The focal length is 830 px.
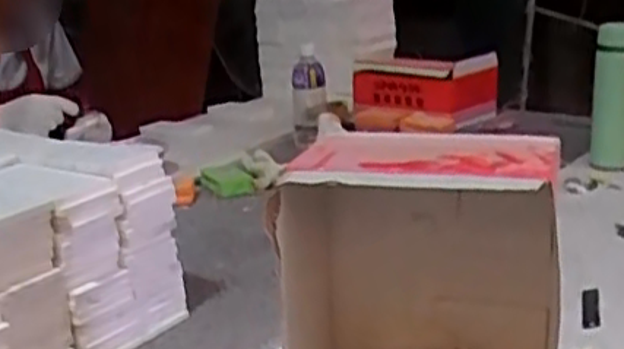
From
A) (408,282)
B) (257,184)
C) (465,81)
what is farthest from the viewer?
(465,81)

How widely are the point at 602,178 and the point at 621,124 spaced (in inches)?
5.11

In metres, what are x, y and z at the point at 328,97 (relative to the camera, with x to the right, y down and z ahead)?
(0.034, -0.168, 1.814)

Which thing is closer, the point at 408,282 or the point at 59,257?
the point at 408,282

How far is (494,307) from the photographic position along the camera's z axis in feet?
2.319

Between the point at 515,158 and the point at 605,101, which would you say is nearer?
the point at 515,158

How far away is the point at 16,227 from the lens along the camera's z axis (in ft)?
2.520

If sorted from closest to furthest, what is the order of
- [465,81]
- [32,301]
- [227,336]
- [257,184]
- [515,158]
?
[515,158]
[32,301]
[227,336]
[257,184]
[465,81]

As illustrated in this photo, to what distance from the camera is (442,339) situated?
0.716m

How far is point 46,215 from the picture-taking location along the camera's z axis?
0.795 metres

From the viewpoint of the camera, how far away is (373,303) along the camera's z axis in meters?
0.723

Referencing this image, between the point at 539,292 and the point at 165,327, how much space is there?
422mm

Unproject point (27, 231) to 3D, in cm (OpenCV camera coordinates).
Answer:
(-27.5, 5.5, 78.1)

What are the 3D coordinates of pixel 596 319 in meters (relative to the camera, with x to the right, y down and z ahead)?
(0.303, 0.155, 0.909)

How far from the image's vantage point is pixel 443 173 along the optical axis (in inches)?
22.94

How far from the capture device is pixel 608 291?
3.163 ft

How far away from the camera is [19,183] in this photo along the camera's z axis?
89.7 cm

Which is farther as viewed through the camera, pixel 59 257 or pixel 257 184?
pixel 257 184

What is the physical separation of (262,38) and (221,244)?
1.067 metres

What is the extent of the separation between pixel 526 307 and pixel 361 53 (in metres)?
1.374

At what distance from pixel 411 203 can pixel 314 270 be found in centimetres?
10.0

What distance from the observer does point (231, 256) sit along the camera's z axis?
3.908 ft

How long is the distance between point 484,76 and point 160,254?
1176mm
